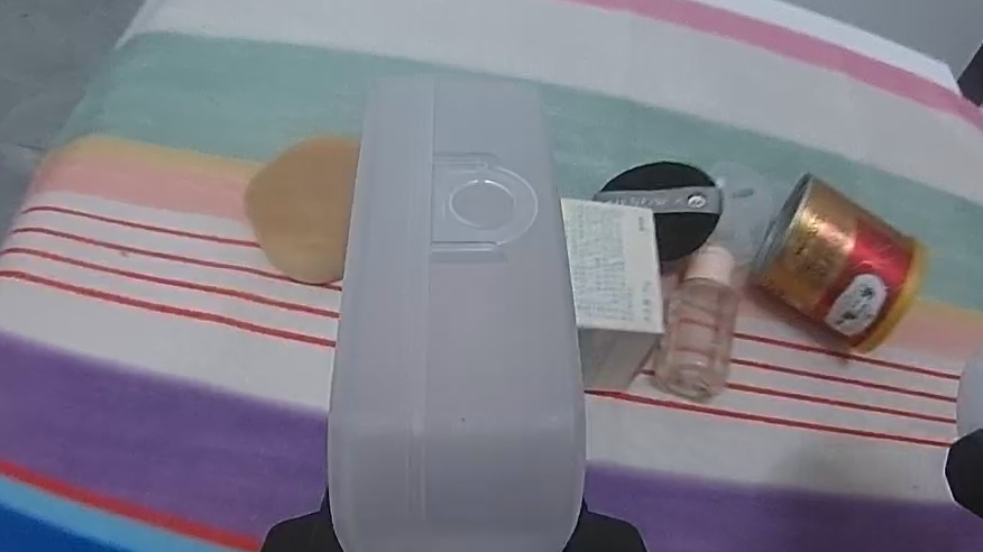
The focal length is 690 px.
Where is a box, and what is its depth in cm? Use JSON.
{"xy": [615, 274], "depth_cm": 22.3}
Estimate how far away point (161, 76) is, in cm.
32.8
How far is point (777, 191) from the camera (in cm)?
31.9
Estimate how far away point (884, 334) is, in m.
0.24
